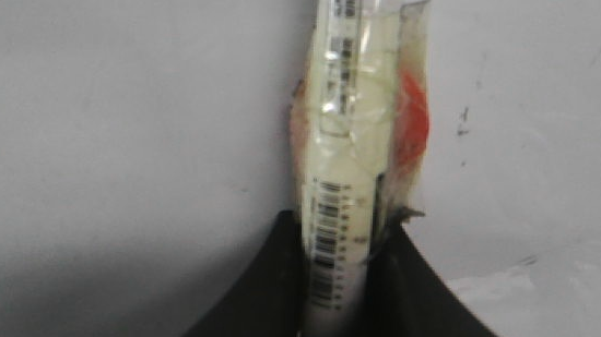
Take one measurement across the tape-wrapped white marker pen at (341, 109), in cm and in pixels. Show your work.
Actual size ≈ 1.5 cm
Endpoints: (306, 106), (394, 114)
Size in the image = √((394 - 306)² + (114 - 106)²) = 88 px
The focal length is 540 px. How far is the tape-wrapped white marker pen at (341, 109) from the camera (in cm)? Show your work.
Distance from the camera = focal length × actual size / size in the image = 540 × 1.5 / 88 = 9.2 cm
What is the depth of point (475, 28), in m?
0.112
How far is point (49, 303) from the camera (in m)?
0.124
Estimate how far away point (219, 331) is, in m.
0.071
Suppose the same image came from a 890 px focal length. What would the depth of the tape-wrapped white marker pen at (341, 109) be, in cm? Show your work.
Distance from the camera = focal length × actual size / size in the image = 890 × 1.5 / 88 = 15.2 cm
